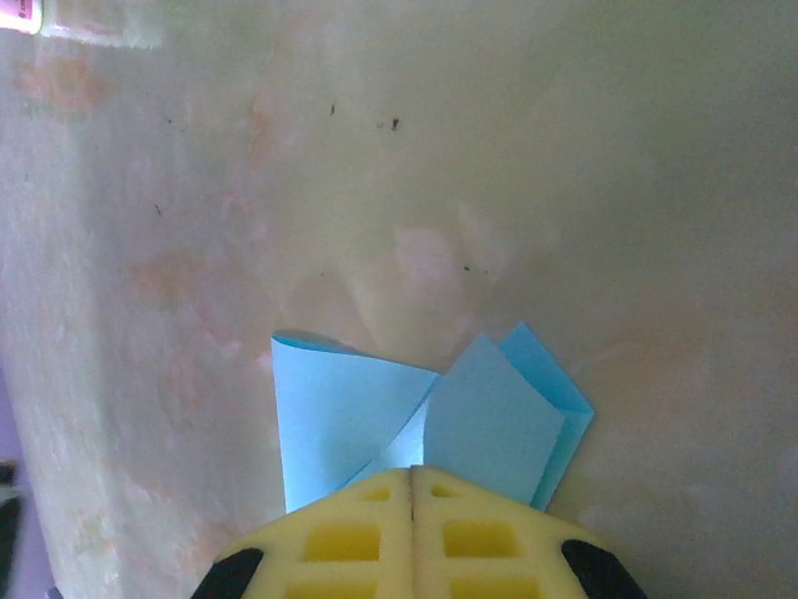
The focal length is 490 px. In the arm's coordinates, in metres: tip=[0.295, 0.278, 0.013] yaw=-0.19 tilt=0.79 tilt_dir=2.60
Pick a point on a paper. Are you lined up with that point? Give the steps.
Paper: pixel (503, 421)
Spot straight below the gripper: (422, 484)
Gap right in the image ≈ 0.019 m
Gap up in the image ≈ 0.019 m
Image right, in the arm's axes = (cos(yaw), sin(yaw)) = (cos(-0.19), sin(-0.19)) = (0.982, -0.189)
Image up, in the arm's axes = (-sin(yaw), cos(yaw)) = (0.189, 0.982)
Move = gap right × image right + gap up × image up = 0.019 × (0.982, -0.189) + 0.019 × (0.189, 0.982) = (0.022, 0.015) m
Target = tip + move = (0.295, 0.278) + (0.022, 0.015) = (0.317, 0.293) m
Length of the move = √(0.022² + 0.015²) = 0.027 m
Lined up (within 0.02 m)? 0.027 ≥ 0.02, so no
